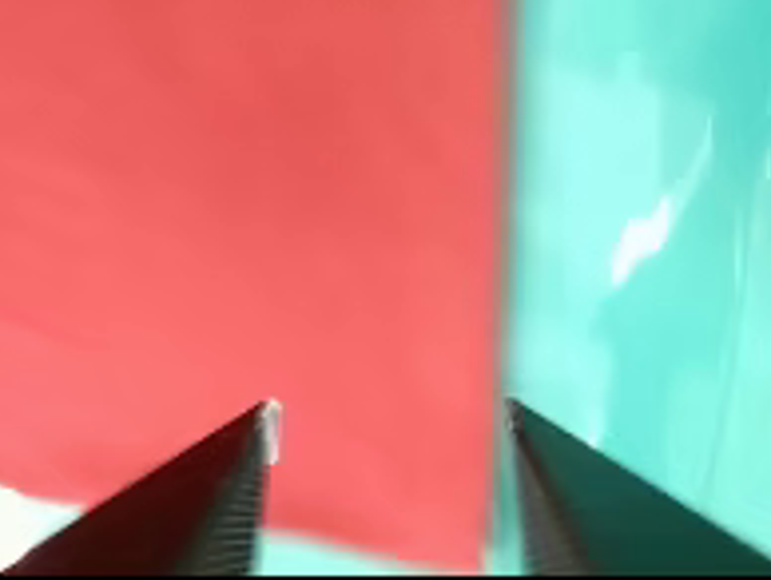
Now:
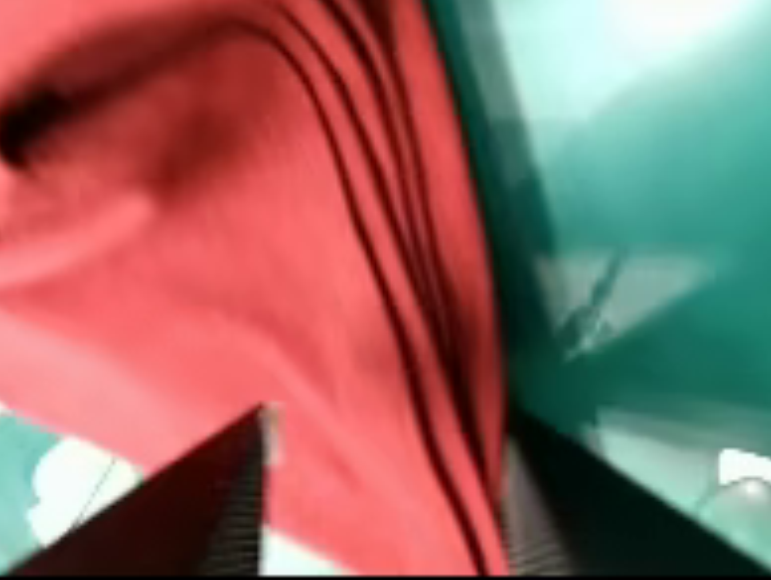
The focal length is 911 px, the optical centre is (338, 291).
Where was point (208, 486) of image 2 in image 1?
on the gripper
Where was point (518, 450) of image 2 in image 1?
on the gripper
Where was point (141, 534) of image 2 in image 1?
on the gripper
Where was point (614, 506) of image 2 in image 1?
on the gripper
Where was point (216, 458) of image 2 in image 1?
on the gripper
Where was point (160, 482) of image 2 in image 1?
on the gripper
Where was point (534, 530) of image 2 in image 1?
on the gripper
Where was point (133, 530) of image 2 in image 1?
on the gripper
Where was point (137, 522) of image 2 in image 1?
on the gripper
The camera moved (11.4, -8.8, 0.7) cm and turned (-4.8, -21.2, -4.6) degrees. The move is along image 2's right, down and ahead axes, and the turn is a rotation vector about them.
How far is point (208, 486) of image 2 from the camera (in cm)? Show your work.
Match in image 1: it moves with the camera, so can't triangulate
Estimated depth ≈ 12.9 cm
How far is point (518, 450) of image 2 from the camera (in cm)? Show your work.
Match in image 1: it moves with the camera, so can't triangulate
Estimated depth ≈ 14.5 cm
